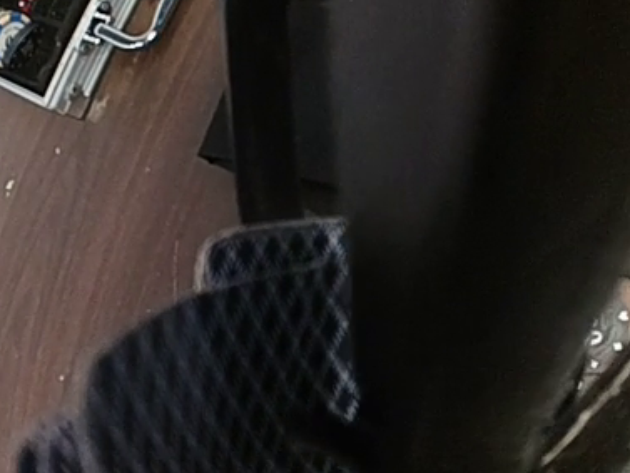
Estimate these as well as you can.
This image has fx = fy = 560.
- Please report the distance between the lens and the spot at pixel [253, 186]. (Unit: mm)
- 94 millimetres
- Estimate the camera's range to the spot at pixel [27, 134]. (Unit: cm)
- 36.0 centimetres
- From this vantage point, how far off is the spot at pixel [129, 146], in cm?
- 31.6 centimetres
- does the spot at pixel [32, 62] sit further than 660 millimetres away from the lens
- Nope
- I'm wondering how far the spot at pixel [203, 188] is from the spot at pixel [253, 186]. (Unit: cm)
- 20.2 centimetres
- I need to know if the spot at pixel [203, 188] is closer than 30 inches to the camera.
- Yep
